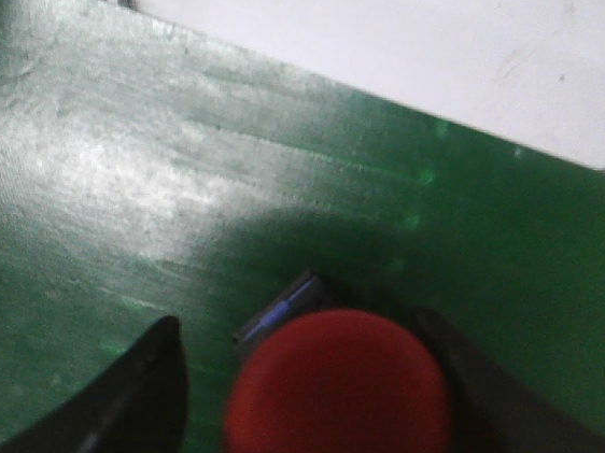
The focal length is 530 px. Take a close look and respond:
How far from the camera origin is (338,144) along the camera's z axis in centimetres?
16.7

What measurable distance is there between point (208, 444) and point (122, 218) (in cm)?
7.3

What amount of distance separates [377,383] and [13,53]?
14.6 centimetres

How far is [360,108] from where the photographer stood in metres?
0.168

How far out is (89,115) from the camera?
162mm

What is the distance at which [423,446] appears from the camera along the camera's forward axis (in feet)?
0.291

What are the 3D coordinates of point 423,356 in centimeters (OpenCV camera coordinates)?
(2.1, 2.3, 9.5)

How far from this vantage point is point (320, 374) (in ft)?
0.308

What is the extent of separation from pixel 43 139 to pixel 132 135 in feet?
0.087

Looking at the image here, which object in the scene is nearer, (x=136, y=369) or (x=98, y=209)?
(x=136, y=369)

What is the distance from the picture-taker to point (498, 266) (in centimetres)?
17.0

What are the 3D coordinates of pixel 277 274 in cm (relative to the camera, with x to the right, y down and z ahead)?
(-0.8, 1.5, 16.5)

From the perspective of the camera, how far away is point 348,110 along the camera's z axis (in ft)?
0.550

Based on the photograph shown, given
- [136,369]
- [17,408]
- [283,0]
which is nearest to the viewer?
[136,369]

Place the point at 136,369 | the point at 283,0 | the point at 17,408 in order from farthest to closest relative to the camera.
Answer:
the point at 283,0 → the point at 17,408 → the point at 136,369

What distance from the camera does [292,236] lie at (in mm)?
165

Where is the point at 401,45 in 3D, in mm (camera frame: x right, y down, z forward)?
(45, -82, 241)

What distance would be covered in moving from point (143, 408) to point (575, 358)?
141 millimetres

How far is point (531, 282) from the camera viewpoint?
0.561ft

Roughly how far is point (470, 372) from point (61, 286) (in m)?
0.123

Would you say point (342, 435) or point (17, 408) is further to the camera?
point (17, 408)

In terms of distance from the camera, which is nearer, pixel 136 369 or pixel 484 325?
pixel 136 369

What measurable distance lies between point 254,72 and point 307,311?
76mm
